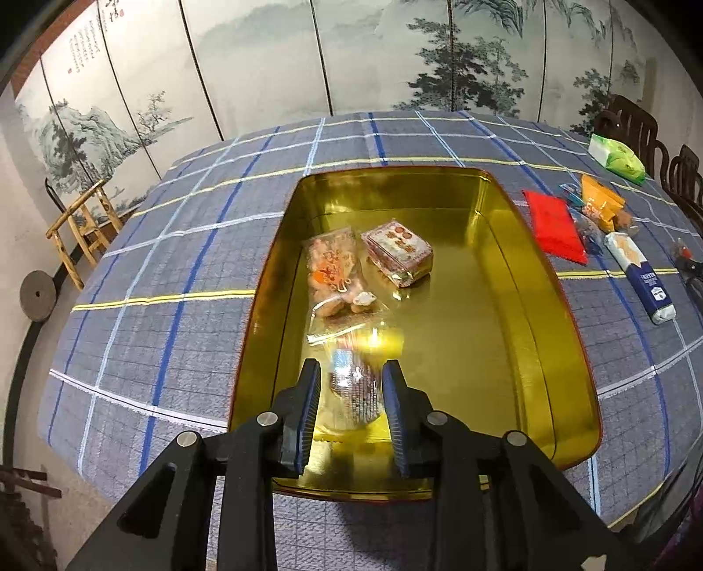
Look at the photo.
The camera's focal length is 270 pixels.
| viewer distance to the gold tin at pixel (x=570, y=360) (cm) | 11 |
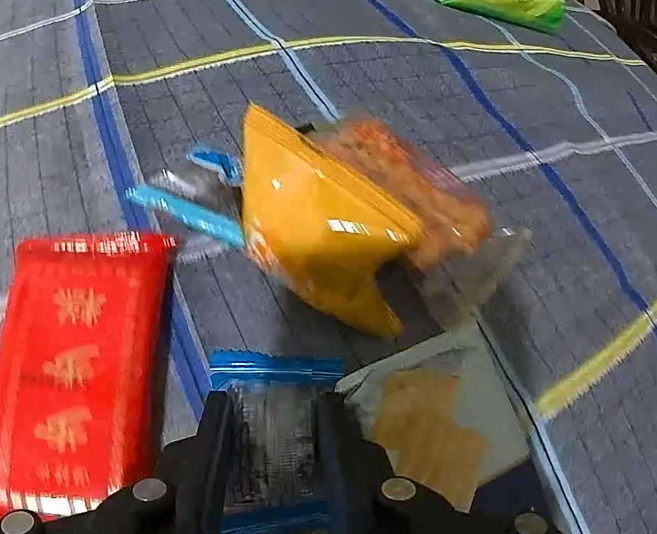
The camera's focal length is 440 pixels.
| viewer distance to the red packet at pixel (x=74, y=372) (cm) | 11 |
